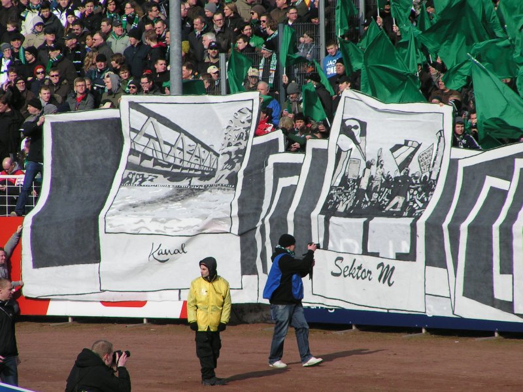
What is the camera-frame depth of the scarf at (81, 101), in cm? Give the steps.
Edge pixels: (80, 93), (80, 110)
Real size across the view ≈ 27.3 cm
Size in the image = 110 − 93 = 17 px
Focal length ≈ 5760 px
Depth = focal length × real size / size in the image = 5760 × 27.3 / 17 = 9249.9 cm
